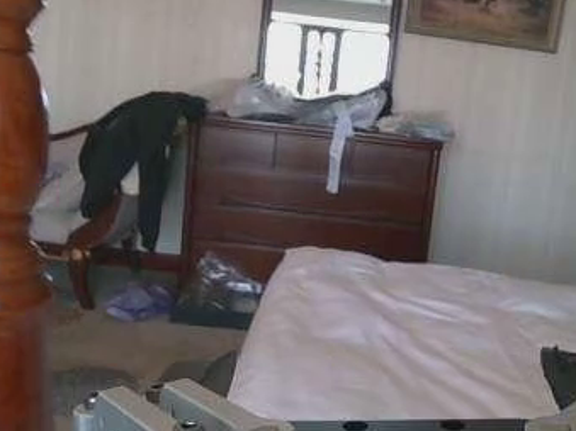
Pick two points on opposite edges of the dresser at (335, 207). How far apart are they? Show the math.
Real span ≈ 116.6 cm
Edges: (185, 195), (433, 216)
Apparent span = sqrt((433 - 185)^2 + (216 - 195)^2) = 249 px
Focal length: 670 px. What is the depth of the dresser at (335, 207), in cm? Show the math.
Distance from the camera = focal length * real span / apparent span = 670 * 116.6 / 249 = 313.7 cm
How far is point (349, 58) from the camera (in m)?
3.49
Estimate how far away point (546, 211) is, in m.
3.69
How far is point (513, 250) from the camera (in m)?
3.72
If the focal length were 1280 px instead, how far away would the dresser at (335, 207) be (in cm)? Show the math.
Distance from the camera = focal length * real span / apparent span = 1280 * 116.6 / 249 = 599.4 cm
